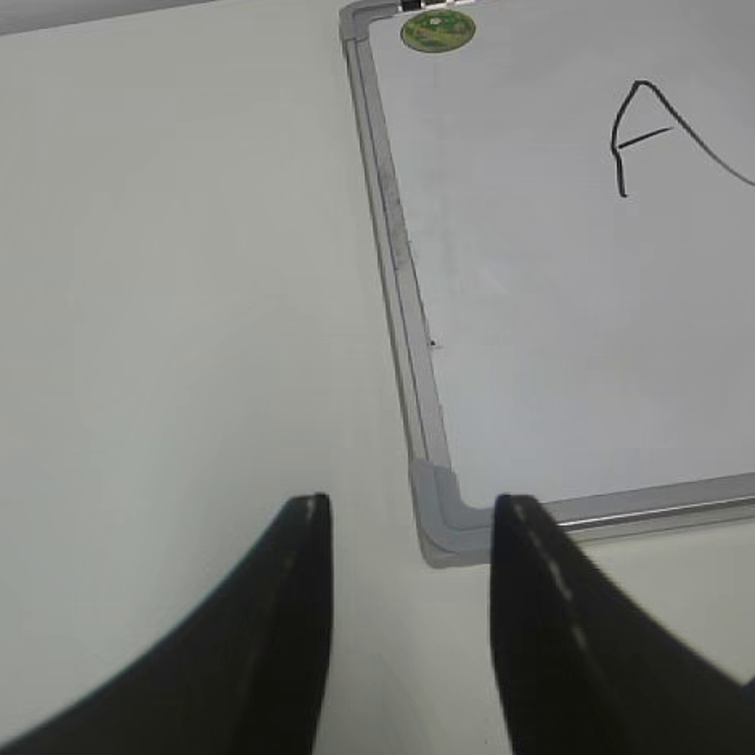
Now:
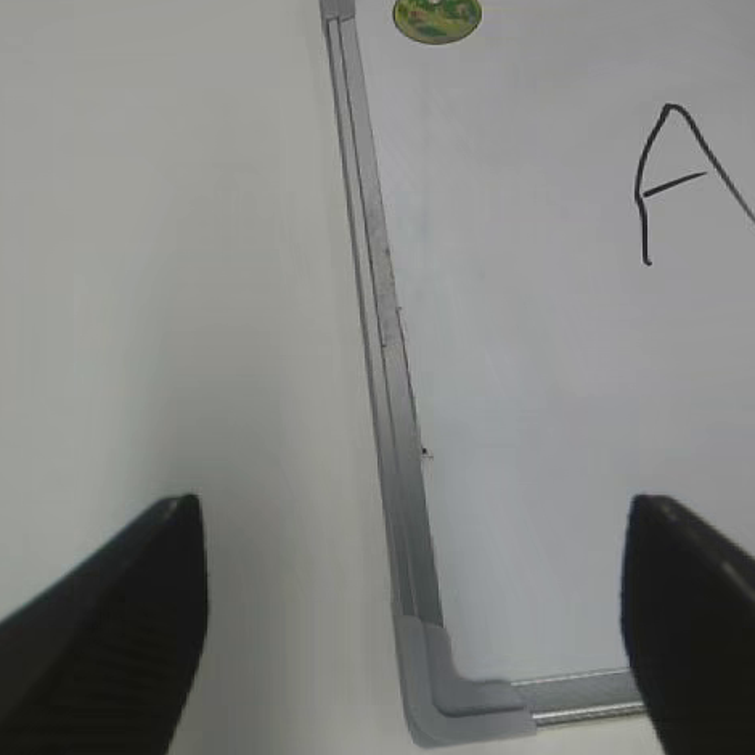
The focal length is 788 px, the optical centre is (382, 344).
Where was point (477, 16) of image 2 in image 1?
[472, 30]
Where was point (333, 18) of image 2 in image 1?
[350, 39]
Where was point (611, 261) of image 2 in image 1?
[591, 196]
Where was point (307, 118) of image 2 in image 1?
[330, 112]
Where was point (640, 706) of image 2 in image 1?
[626, 524]
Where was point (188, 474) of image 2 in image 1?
[232, 371]
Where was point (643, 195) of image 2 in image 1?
[618, 147]
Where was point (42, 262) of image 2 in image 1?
[111, 226]
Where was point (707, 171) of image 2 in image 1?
[673, 126]
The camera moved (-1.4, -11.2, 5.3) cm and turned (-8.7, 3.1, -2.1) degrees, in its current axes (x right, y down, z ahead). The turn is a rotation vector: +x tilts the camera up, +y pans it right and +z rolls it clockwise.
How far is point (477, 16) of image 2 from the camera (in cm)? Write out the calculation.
Same point in image 1: (472, 30)
Lens distortion: small
Corrected for the turn = (472, 30) rotated by (8.7, -3.1, 2.1) degrees = (449, -113)
Shift in y = -113 - 16 = -129 px
Pixels from centre = -113 - 344 = -457 px
Depth = (focal length × move down - pixels from centre × move ahead) / shift = (788 × (-11.2) - (-457) × 5.3) / (-129) = (-8825.6 - (-2422.1)) / (-129) = -6403.5 / (-129) = 49.6 cm
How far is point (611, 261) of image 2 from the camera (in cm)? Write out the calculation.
Same point in image 1: (591, 196)
Lens distortion: small
Corrected for the turn = (591, 196) rotated by (8.7, -3.1, 2.1) degrees = (561, 78)
Shift in y = 78 - 261 = -183 px
Pixels from centre = 78 - 344 = -266 px
Depth = (focal length × move down - pixels from centre × move ahead) / shift = (788 × (-11.2) - (-266) × 5.3) / (-183) = (-8825.6 - (-1409.8)) / (-183) = -7415.8 / (-183) = 40.5 cm
